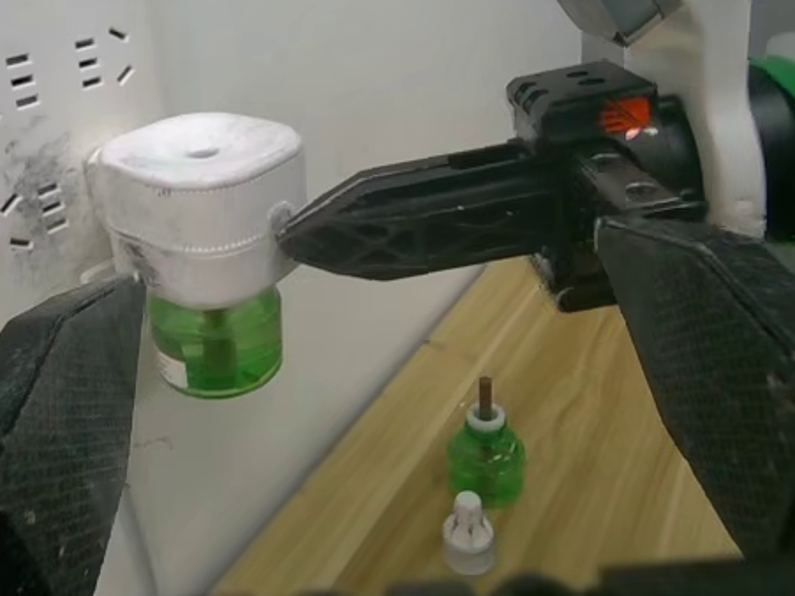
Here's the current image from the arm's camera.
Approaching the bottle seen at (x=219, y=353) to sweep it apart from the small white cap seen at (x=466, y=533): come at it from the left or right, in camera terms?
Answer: right
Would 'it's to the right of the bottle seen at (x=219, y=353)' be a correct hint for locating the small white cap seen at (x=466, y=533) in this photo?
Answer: yes
